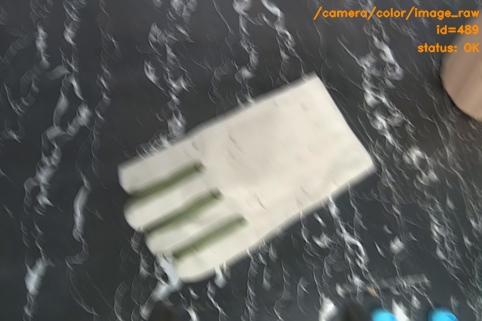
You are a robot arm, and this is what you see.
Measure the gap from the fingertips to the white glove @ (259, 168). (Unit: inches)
8.7 inches

